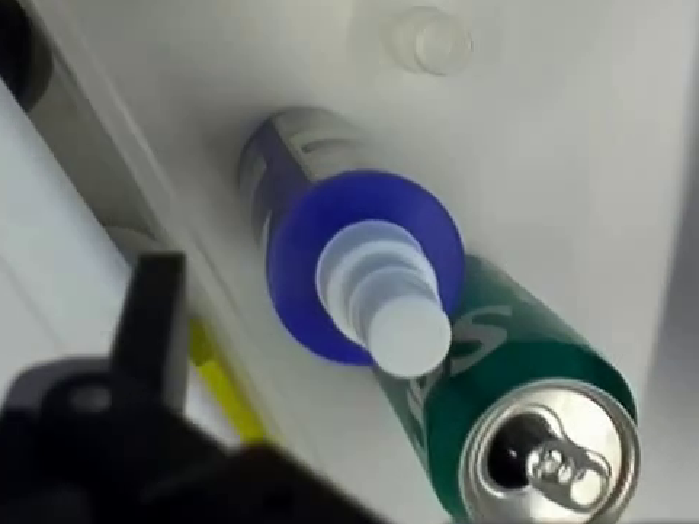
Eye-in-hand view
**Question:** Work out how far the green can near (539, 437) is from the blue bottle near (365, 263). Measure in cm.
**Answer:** Best guess: 10.5cm.

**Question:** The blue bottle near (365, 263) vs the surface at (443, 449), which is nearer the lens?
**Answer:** The closer one is the blue bottle near (365, 263).

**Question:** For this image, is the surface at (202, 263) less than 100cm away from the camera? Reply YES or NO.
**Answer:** YES.

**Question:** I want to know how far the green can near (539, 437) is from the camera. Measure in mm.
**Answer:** Looks like 316mm.

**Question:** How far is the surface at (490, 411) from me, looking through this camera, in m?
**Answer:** Roughly 0.307m from the viewpoint.

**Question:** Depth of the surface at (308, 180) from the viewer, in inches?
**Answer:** Close to 10.7in.

